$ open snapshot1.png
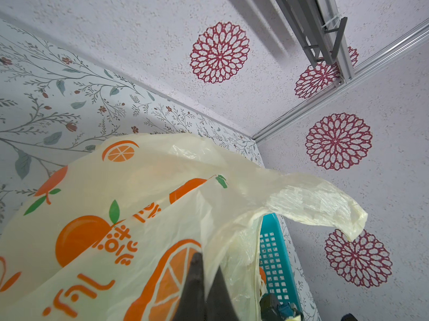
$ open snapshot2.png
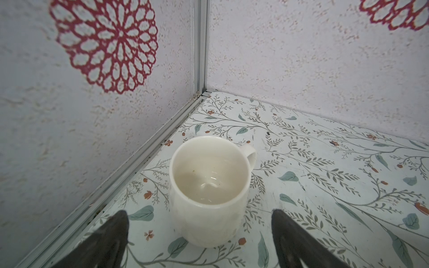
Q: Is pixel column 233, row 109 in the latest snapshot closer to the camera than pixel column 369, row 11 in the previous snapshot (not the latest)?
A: Yes
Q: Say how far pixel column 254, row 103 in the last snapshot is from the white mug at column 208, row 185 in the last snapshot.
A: 26.3 cm
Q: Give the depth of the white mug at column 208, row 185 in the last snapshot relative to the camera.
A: 21.7 cm
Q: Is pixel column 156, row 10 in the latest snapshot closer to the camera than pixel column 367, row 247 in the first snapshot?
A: Yes
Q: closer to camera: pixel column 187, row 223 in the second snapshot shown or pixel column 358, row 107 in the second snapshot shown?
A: Pixel column 187, row 223 in the second snapshot shown
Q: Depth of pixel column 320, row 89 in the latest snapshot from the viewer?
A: 36.0 cm
